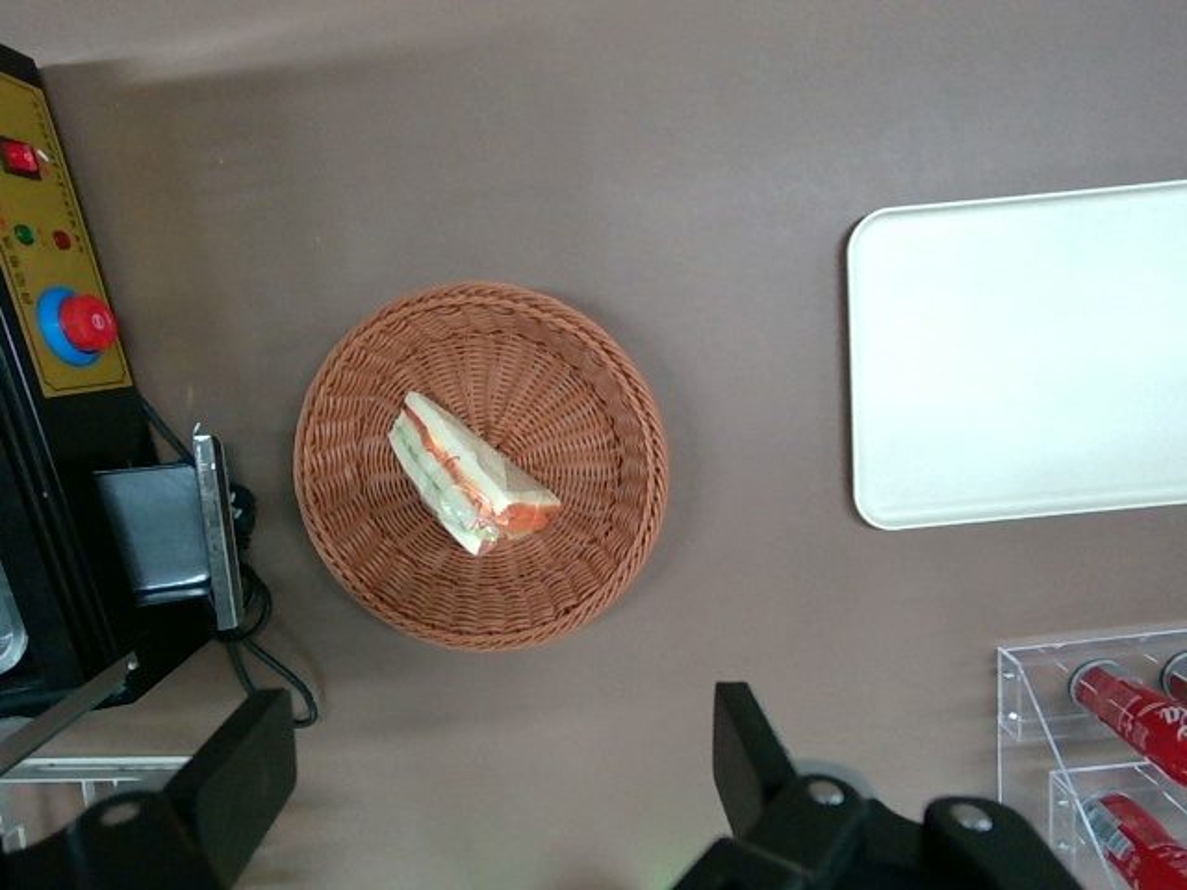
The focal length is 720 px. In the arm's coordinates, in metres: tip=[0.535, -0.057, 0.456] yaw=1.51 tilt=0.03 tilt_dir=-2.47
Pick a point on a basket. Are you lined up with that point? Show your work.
Basket: pixel (501, 353)
Going straight down, the gripper lands at: (591, 441)
Gap right in the image ≈ -0.071 m
Gap up in the image ≈ 0.073 m
Image right, in the arm's axes = (cos(yaw), sin(yaw)) = (cos(1.51), sin(1.51)) = (0.061, 0.998)
Image up, in the arm's axes = (-sin(yaw), cos(yaw)) = (-0.998, 0.061)
Move = gap right · image right + gap up · image up = -0.071 · (0.061, 0.998) + 0.073 · (-0.998, 0.061) = (-0.077, -0.066) m
New position = tip + move = (0.535, -0.057) + (-0.077, -0.066) = (0.458, -0.123) m
Length of the move = √((-0.077)² + (-0.066)²) = 0.101 m
Lined up (within 0.02 m)? 0.101 ≥ 0.02, so no
